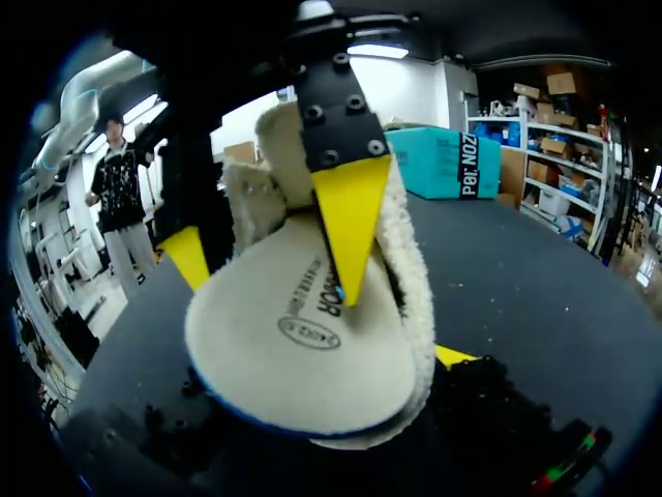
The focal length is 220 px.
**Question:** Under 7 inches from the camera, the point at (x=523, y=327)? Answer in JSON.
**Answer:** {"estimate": true}

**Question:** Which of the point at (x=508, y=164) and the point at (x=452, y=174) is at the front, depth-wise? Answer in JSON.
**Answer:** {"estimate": "point at (x=452, y=174)"}

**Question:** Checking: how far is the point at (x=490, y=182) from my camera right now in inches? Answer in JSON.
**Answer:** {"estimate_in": 15.7}

